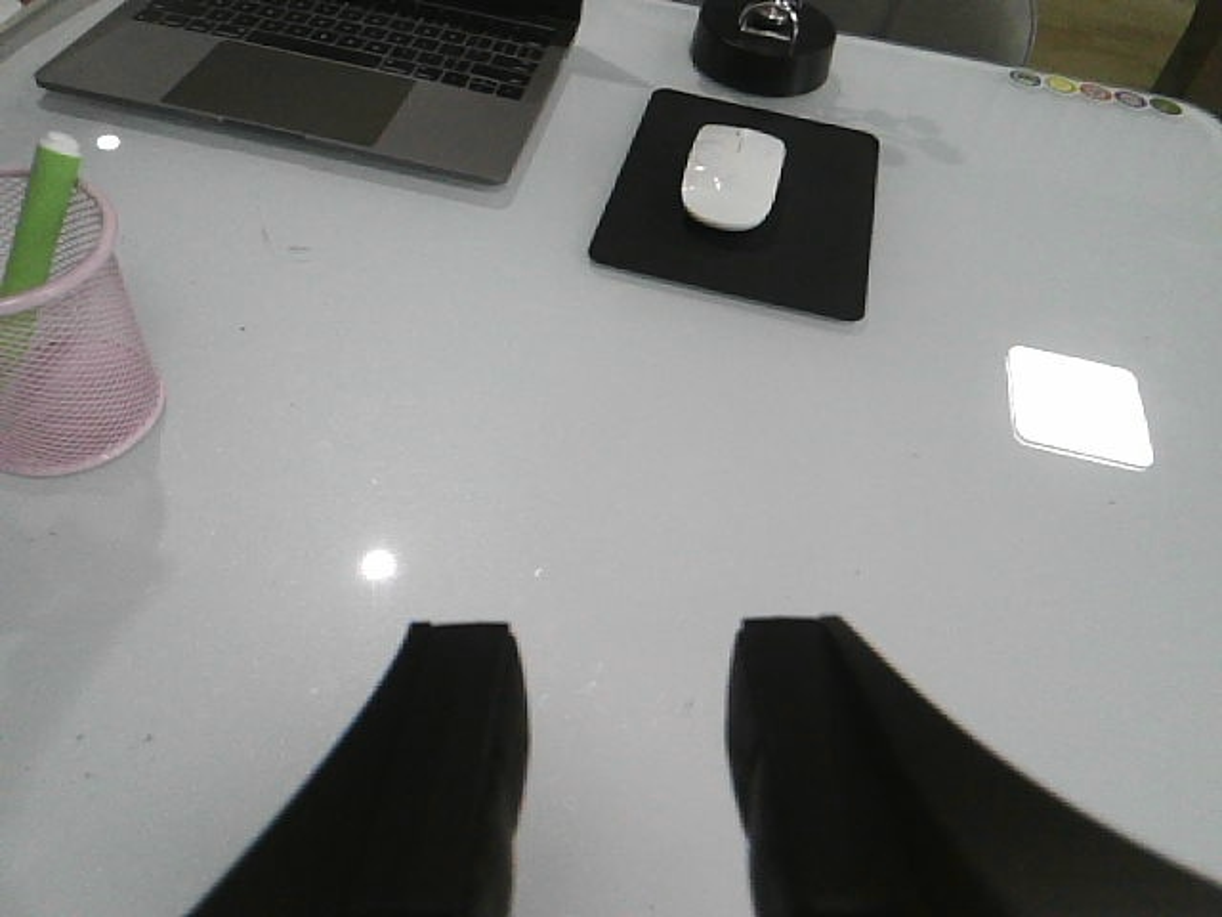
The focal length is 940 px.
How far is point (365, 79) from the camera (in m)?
0.628
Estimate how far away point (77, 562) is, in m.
0.385
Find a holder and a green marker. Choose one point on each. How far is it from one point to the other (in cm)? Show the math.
Holder: pixel (56, 352), depth ≈ 37.2 cm
Green marker: pixel (33, 213), depth ≈ 37.6 cm
Difference across the image ≈ 5.7 cm
Depth difference = 37.6 − 37.2 = 0.4 cm
Distance = √(difference across the image² + depth difference²) = √(5.7² + 0.4²) = 5.7 cm
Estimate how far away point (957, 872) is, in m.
0.070
